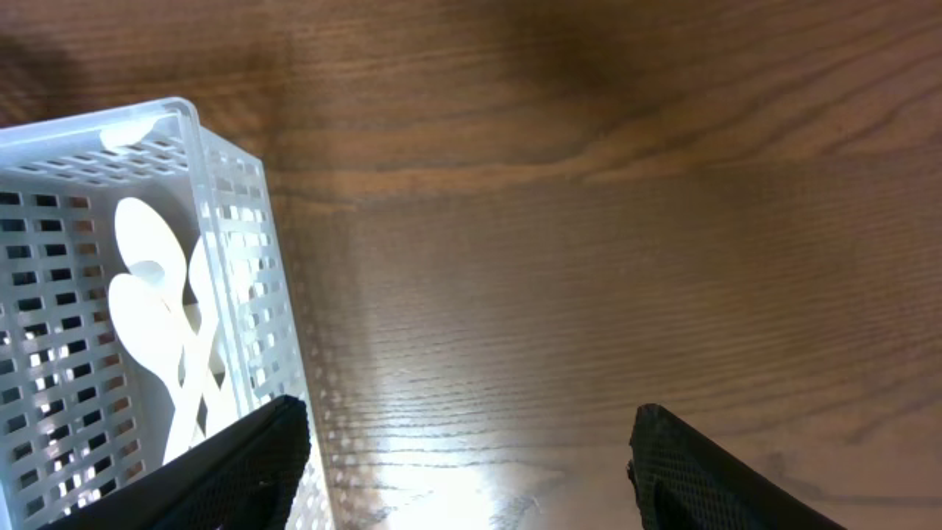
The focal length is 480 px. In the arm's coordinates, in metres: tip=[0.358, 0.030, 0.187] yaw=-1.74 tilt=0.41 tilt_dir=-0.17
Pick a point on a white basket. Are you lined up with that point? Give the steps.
White basket: pixel (83, 439)
Going straight down, the gripper lands at: (467, 314)
Offset right in the image ≈ -0.207 m
Offset up in the image ≈ -0.064 m
Image right, in the arm's axes = (cos(yaw), sin(yaw)) = (cos(-1.74), sin(-1.74)) = (-0.168, -0.986)
Image up, in the arm's axes = (-sin(yaw), cos(yaw)) = (0.986, -0.168)
Move = offset right × image right + offset up × image up = -0.207 × (-0.168, -0.986) + (-0.064) × (0.986, -0.168) = (-0.028, 0.215) m
Target = tip + move = (0.358, 0.030) + (-0.028, 0.215) = (0.330, 0.245) m
Length of the move = √((-0.028)² + 0.215²) = 0.217 m
Lined up (within 0.02 m)? 0.217 ≥ 0.02, so no
